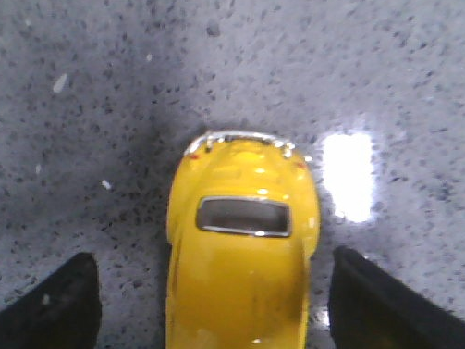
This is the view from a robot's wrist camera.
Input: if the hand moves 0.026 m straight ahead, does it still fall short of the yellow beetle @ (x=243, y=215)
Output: No
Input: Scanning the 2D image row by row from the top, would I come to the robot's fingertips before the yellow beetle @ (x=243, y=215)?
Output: No
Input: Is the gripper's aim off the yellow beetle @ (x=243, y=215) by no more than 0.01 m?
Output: No
